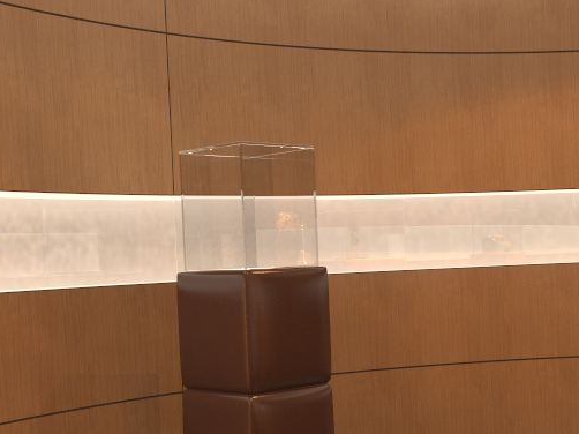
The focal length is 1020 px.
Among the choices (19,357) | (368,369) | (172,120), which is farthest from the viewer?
(368,369)

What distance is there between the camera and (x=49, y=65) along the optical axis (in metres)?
4.35

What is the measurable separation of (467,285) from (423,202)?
511 millimetres

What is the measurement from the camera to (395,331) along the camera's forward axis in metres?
5.37

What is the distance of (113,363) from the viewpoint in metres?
4.50

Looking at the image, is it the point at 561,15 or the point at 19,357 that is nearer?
the point at 19,357

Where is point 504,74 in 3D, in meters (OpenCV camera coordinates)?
(1.16, -0.77, 5.57)

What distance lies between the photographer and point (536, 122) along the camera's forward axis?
5.58 metres

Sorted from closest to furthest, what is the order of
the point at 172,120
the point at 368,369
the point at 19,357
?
the point at 19,357 → the point at 172,120 → the point at 368,369

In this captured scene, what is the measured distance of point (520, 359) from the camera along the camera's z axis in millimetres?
5523

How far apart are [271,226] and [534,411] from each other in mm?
2243

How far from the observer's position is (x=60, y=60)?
14.4 feet

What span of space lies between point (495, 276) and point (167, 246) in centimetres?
186

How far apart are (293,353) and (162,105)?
4.60 feet

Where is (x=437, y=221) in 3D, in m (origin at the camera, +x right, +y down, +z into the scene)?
(0.79, 0.02, 5.47)

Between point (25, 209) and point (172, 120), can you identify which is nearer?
point (25, 209)

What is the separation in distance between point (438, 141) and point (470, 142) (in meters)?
0.18

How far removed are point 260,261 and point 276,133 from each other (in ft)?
4.09

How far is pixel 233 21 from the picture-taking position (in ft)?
16.6

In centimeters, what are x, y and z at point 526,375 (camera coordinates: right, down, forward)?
(130, 87, 551)

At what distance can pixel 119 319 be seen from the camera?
4.54 metres

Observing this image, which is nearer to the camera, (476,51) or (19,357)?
(19,357)

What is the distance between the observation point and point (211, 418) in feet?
13.4
